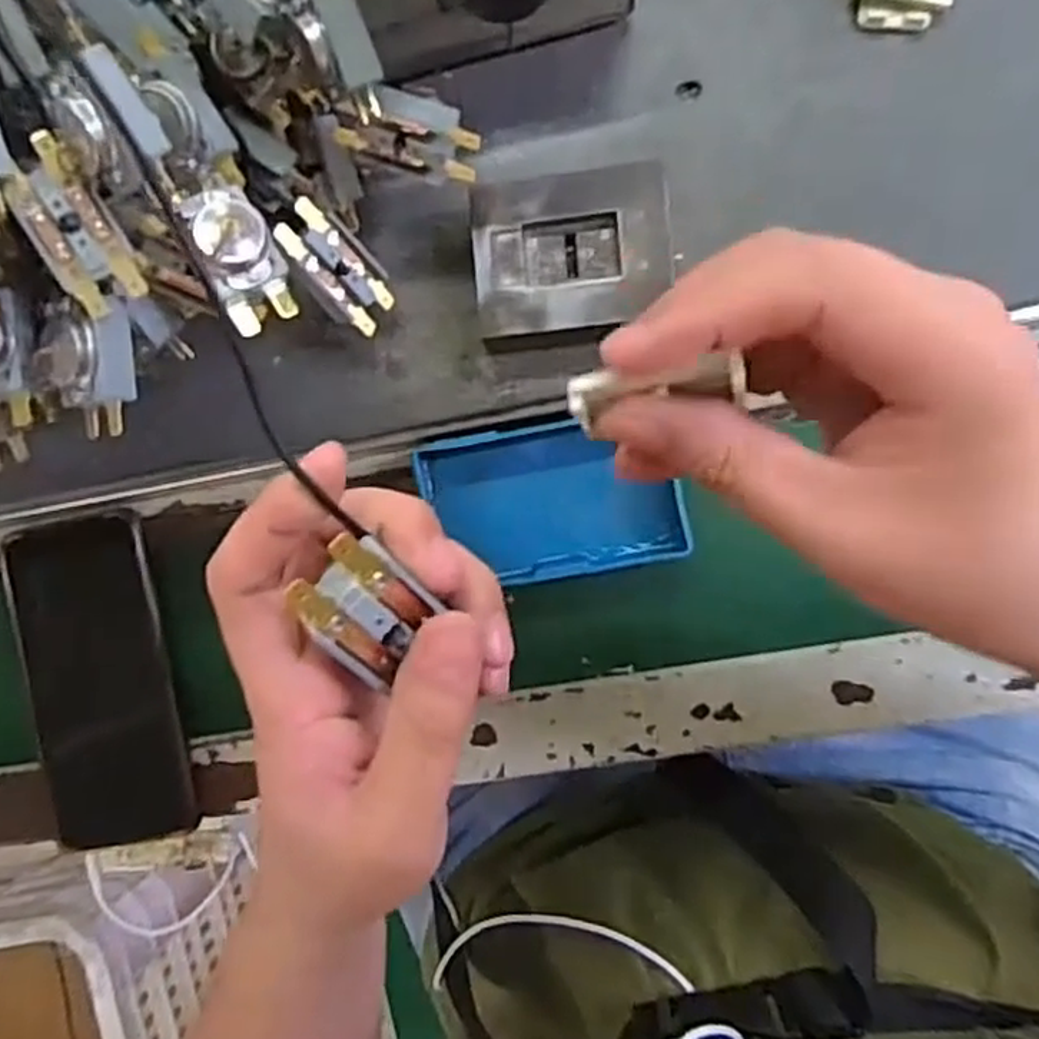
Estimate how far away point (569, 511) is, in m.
0.417
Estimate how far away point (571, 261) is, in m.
0.380
